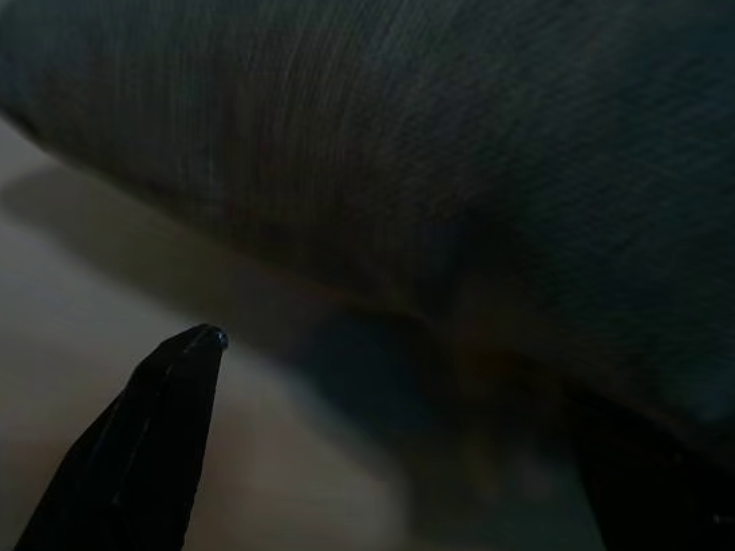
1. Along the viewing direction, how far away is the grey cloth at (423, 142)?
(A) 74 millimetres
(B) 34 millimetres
A
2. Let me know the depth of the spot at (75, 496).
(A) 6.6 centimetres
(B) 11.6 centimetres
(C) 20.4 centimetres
A
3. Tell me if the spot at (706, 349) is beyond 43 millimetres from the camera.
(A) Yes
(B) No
A
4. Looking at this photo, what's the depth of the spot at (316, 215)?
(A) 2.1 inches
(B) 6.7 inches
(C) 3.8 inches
C
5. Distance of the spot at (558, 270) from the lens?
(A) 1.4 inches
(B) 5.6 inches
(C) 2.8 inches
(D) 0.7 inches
C
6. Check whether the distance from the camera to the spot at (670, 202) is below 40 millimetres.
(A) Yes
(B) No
B
